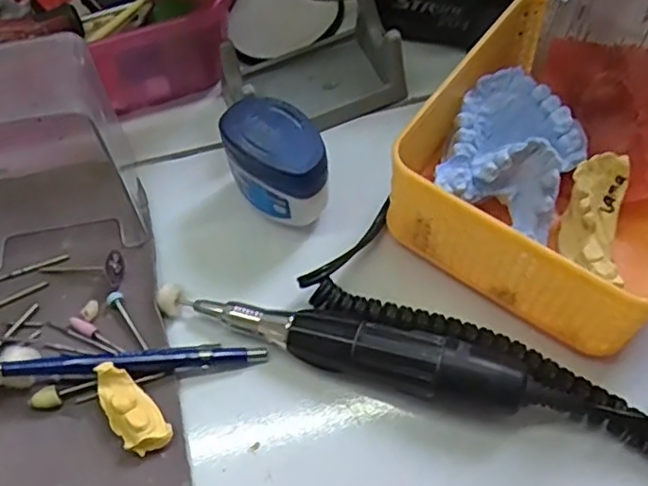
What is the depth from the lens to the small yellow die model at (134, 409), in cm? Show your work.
Opposite edges: (97, 366), (158, 451)
Real span across the view ≈ 4.8 cm
Span in pixels = √((158 - 97)² + (451 - 366)²) = 105 px
Focal length ≈ 650 px
Distance = focal length × real span / span in pixels = 650 × 4.8 / 105 = 29.7 cm
